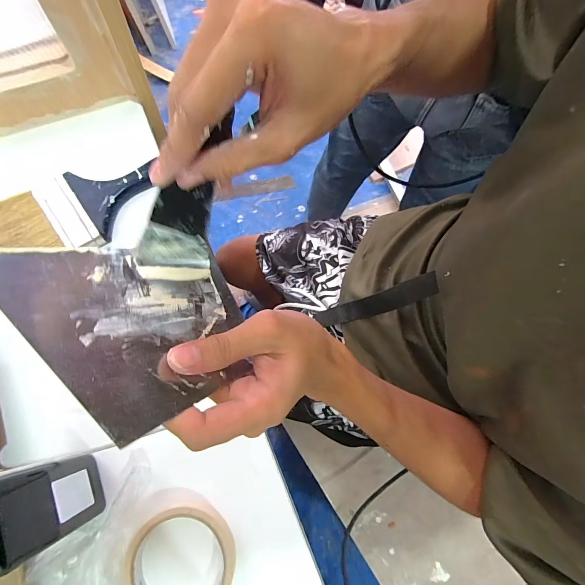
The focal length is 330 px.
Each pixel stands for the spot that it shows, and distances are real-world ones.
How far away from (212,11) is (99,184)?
293 mm

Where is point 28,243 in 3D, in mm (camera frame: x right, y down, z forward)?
(-285, -51, 345)

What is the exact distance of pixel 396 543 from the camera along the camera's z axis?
0.47 metres

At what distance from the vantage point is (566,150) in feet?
0.74

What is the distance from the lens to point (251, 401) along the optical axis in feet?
0.55

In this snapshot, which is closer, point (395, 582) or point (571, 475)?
point (571, 475)

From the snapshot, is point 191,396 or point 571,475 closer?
point 191,396

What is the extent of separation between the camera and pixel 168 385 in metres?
0.15

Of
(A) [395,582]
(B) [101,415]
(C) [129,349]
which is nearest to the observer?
(B) [101,415]

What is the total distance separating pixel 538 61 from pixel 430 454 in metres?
0.30

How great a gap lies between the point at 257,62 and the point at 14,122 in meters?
0.42

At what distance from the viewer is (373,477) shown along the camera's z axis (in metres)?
0.48

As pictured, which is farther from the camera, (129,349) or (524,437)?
(524,437)

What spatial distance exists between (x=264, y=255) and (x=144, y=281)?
427mm

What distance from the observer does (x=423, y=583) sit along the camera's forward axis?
0.45 metres

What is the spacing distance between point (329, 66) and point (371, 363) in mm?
323

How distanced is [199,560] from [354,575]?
0.97 m

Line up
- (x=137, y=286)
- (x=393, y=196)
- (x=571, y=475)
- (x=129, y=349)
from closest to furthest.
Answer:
(x=129, y=349) → (x=137, y=286) → (x=571, y=475) → (x=393, y=196)

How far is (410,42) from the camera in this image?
0.725 feet

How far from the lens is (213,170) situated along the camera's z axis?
18.8cm

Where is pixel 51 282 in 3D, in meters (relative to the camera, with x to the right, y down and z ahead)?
(-0.109, -0.004, 0.143)

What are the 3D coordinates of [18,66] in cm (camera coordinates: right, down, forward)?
(-31.0, -25.1, 37.5)

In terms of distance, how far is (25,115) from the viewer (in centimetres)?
39.8
